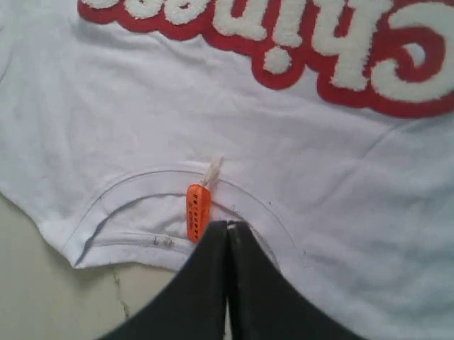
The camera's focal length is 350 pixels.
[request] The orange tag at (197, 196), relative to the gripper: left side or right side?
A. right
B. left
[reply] B
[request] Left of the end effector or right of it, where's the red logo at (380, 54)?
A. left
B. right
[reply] B
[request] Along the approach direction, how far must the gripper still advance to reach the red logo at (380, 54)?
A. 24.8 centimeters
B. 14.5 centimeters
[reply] B
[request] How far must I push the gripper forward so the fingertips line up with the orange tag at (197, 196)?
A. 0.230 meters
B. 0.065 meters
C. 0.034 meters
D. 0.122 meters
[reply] D
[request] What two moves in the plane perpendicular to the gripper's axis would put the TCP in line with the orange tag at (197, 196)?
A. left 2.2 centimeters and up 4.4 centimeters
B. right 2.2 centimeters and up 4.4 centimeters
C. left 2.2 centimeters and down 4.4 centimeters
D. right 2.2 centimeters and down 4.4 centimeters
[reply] C
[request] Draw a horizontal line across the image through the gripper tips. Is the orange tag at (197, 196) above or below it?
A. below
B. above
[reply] B
